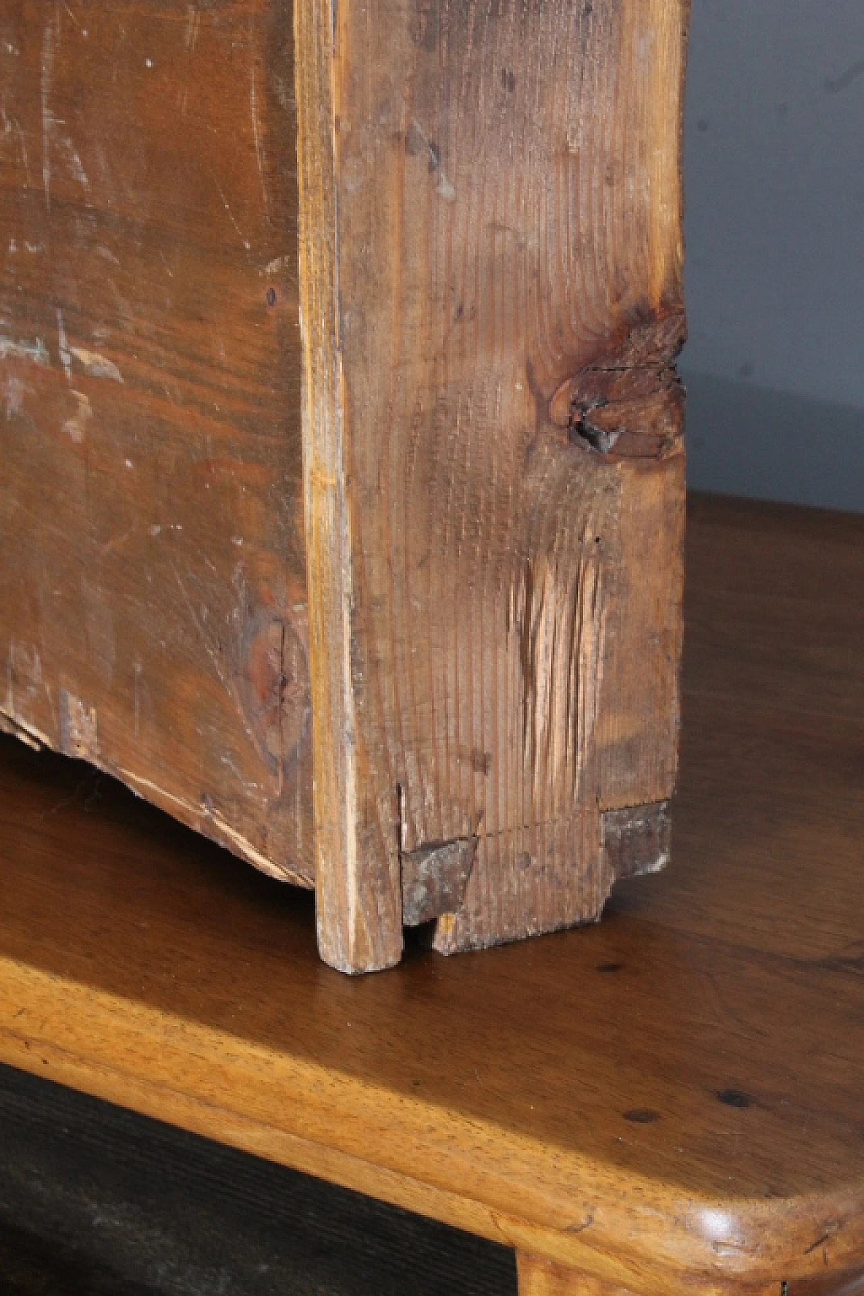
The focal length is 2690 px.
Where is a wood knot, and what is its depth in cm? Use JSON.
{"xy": [275, 687], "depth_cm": 74.0}
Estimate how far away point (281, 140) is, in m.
0.690
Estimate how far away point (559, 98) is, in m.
0.692
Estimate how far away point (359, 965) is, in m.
0.738
